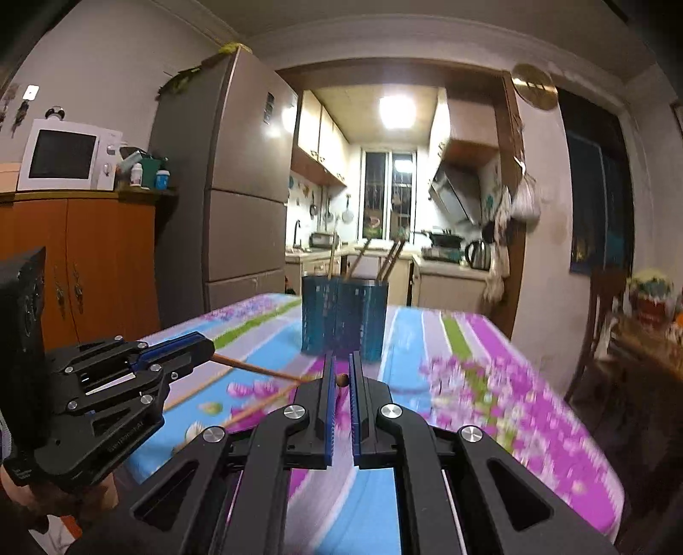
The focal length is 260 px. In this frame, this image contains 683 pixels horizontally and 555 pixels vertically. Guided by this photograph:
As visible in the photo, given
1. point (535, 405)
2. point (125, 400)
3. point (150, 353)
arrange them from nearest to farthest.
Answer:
point (125, 400) < point (150, 353) < point (535, 405)

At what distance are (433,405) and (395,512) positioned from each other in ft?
0.568

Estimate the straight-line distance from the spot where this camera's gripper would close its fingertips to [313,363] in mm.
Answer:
310

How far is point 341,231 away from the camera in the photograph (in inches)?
140.70

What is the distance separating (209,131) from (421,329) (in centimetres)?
102.7

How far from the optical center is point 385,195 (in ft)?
11.411

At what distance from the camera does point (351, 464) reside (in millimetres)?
210

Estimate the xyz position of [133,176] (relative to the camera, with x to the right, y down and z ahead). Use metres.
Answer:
(-0.748, -0.416, 0.665)

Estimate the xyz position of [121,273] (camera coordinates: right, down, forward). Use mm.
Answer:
(-791, -65, 709)

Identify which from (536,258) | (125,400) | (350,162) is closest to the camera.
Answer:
(125,400)

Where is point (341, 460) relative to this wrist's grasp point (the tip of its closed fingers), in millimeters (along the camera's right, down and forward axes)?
(0, 126, 86)

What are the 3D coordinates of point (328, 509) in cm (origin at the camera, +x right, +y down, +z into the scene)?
(-0.9, 17.4, 15.6)

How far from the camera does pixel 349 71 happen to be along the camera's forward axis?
1.263 metres

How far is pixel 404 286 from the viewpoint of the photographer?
9.877 ft

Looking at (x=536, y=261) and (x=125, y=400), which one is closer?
(x=125, y=400)

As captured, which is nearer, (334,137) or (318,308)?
(318,308)

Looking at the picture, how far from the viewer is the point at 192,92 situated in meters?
0.812

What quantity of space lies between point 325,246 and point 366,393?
10.594 feet

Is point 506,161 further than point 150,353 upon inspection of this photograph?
Yes

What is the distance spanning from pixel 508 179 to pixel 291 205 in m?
2.156

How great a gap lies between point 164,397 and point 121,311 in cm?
92.5

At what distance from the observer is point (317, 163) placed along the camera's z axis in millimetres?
2341

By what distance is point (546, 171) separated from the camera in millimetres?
1040

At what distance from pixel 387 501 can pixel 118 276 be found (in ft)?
3.331

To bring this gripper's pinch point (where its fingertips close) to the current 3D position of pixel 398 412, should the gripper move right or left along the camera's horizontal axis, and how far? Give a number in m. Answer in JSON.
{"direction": "right", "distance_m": 0.018}

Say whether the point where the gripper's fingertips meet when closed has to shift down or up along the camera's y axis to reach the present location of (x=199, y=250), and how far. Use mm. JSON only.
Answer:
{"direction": "up", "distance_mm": 190}

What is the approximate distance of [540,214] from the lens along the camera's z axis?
109.5cm
